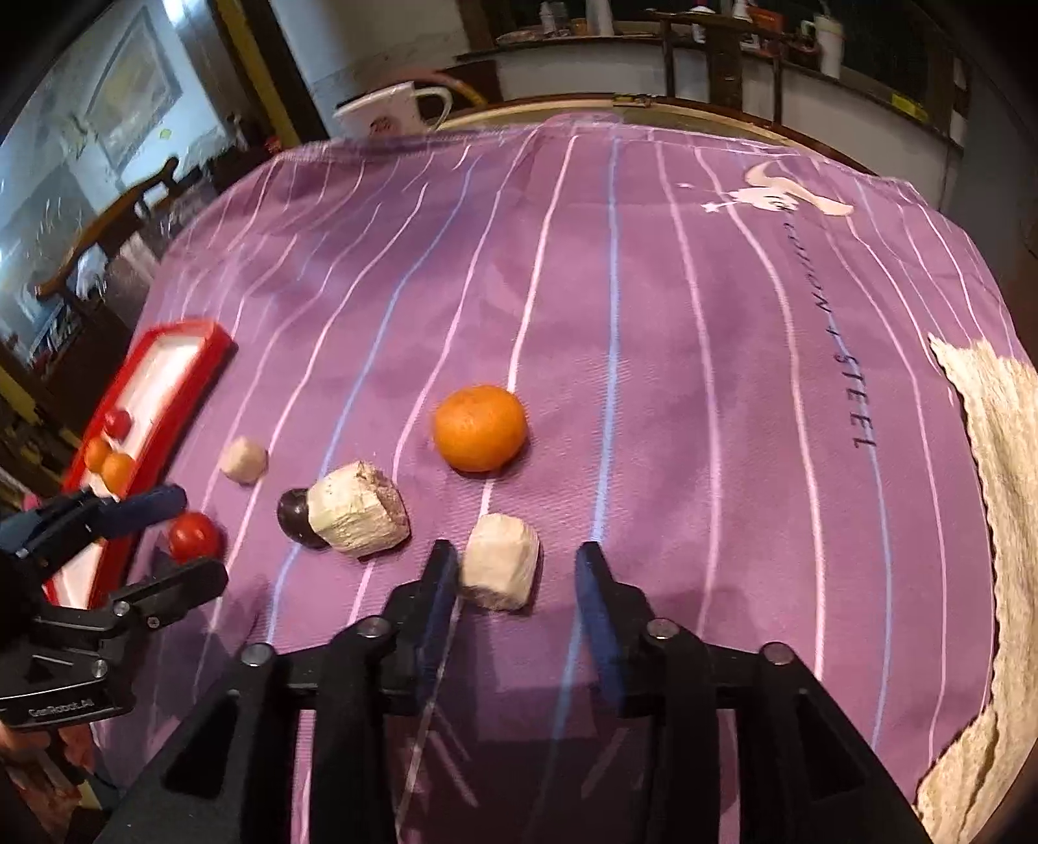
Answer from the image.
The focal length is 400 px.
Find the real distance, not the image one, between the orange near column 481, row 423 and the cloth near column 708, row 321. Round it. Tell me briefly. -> Estimated: 5 inches.
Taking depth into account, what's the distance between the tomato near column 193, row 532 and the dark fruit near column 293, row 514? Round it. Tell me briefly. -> About 3 inches.
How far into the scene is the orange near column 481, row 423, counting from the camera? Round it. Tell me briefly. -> 5 inches, roughly.
